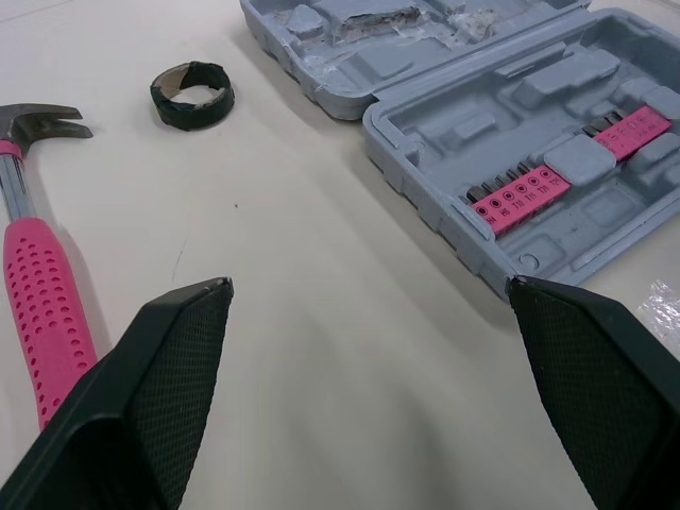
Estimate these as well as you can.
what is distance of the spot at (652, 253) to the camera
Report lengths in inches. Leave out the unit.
7
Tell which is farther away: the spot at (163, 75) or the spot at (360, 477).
spot at (163, 75)
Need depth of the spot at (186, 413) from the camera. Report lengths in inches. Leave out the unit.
3
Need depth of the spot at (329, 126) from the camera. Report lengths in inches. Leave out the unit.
9
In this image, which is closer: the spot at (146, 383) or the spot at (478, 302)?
spot at (146, 383)
